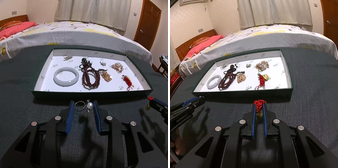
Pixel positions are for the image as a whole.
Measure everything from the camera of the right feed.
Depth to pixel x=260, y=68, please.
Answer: About 26.8 cm from the camera.
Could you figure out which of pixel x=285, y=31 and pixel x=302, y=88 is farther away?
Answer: Pixel x=285, y=31 is the farther one.
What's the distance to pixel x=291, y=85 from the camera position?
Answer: Looks like 14.5 cm.
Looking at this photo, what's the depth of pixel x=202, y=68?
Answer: Its depth is about 50.0 cm.
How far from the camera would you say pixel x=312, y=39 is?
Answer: I'd say 33.6 cm.
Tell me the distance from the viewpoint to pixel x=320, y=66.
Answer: It's 21.1 cm away.
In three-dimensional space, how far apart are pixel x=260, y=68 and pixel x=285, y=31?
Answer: roughly 38.4 cm
